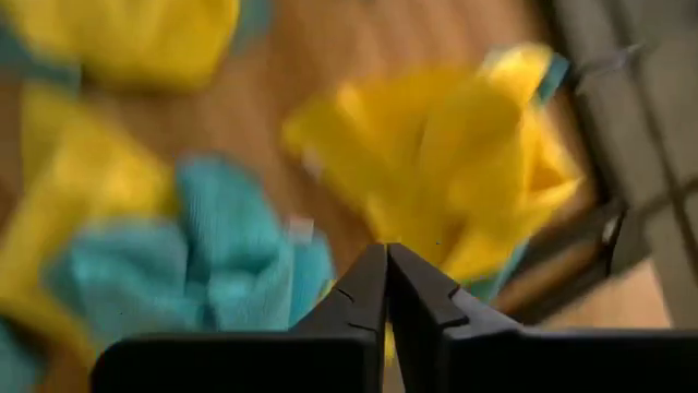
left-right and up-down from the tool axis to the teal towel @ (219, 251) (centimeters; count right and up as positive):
[-10.1, -5.9]
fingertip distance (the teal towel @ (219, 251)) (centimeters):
15.9
